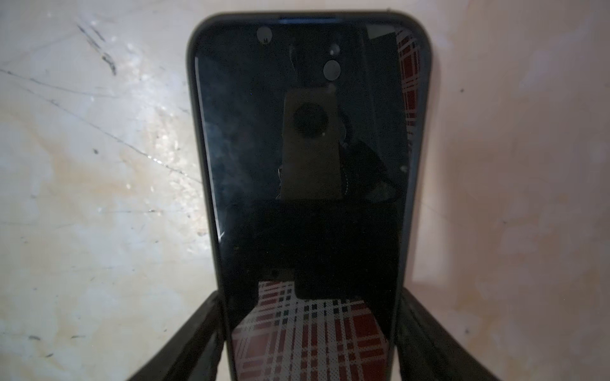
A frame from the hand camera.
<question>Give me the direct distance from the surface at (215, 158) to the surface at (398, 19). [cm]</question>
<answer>7.6</answer>
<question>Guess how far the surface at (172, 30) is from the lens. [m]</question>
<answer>0.071</answer>
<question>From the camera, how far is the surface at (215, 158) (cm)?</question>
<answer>7.7</answer>
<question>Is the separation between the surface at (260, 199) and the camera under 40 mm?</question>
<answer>no</answer>
